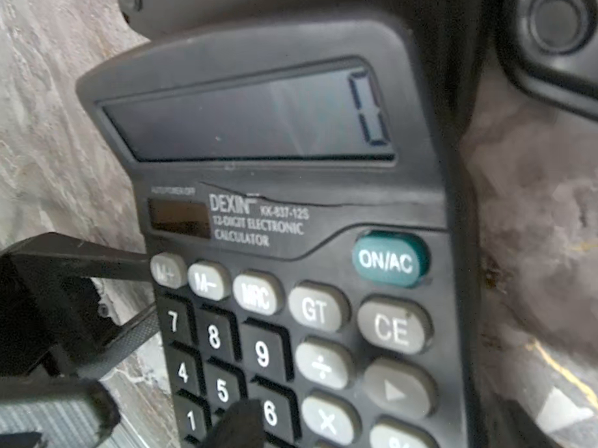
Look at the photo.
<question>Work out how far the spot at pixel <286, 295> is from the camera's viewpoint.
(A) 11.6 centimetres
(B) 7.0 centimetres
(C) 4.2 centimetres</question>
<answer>A</answer>
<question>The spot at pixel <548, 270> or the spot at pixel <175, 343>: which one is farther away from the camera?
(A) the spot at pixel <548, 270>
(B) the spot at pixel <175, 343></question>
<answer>B</answer>
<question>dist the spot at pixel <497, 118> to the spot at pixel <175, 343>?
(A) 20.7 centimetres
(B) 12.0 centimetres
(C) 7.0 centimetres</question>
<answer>B</answer>
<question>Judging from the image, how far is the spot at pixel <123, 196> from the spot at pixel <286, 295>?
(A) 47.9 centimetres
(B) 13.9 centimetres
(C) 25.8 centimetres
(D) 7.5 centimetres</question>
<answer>B</answer>
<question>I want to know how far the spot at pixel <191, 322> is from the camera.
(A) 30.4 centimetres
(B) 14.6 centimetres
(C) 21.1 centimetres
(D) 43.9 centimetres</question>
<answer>B</answer>
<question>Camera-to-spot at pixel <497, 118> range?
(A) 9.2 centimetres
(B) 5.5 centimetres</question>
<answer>A</answer>
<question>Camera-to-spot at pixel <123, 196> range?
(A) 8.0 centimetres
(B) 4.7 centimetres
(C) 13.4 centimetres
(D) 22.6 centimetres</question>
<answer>D</answer>
